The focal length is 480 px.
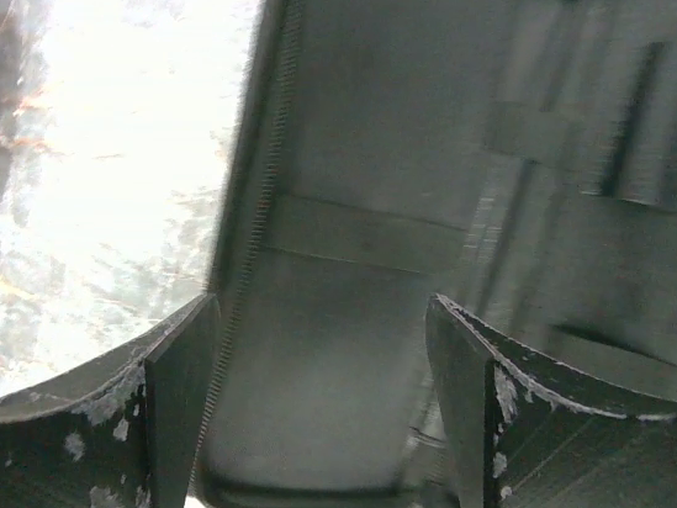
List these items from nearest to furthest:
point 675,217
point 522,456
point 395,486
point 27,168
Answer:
1. point 522,456
2. point 675,217
3. point 395,486
4. point 27,168

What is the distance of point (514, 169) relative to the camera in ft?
0.616

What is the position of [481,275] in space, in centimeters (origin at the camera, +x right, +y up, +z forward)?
(5.7, -0.8, 19.4)

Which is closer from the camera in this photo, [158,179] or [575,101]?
[575,101]

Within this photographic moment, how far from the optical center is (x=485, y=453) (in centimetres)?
9.6

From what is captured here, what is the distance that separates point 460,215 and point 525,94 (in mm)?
52

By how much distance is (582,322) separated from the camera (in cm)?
19.0

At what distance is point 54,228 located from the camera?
0.741 ft

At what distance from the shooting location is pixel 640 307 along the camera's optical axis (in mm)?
186

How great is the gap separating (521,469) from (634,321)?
0.137 metres

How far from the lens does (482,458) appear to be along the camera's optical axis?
0.322 feet

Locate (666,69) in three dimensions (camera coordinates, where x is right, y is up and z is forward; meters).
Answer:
(0.120, 0.067, 0.175)

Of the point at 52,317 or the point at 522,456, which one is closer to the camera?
the point at 522,456

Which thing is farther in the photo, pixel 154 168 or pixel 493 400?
pixel 154 168

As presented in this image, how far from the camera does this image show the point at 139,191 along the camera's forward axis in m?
0.216

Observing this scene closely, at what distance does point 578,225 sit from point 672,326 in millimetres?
51

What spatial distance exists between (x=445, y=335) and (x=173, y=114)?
155mm

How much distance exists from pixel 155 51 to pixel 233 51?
0.120ft

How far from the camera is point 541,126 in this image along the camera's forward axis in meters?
0.184

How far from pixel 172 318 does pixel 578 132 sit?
6.28 inches

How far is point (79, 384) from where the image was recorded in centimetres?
8.3

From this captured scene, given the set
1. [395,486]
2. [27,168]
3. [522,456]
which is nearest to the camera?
[522,456]

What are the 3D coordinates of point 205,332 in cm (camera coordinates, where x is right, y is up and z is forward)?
(-3.6, -2.1, 13.1)
